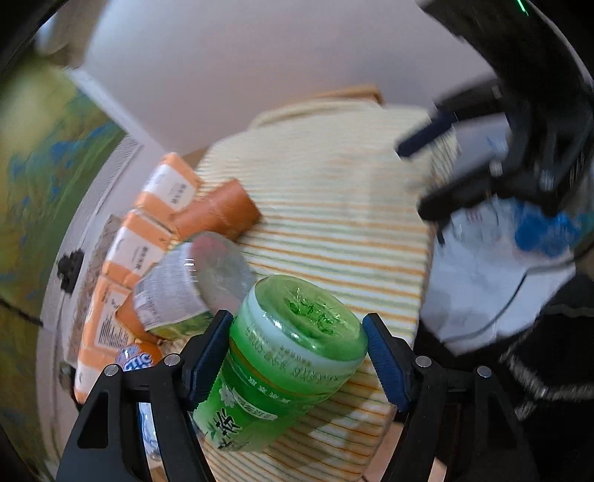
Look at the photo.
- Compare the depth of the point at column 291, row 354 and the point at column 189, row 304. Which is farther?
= point at column 189, row 304
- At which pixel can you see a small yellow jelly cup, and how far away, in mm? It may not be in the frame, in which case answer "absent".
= absent
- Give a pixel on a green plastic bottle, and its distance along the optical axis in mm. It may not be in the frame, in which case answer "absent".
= column 297, row 333, 83 mm
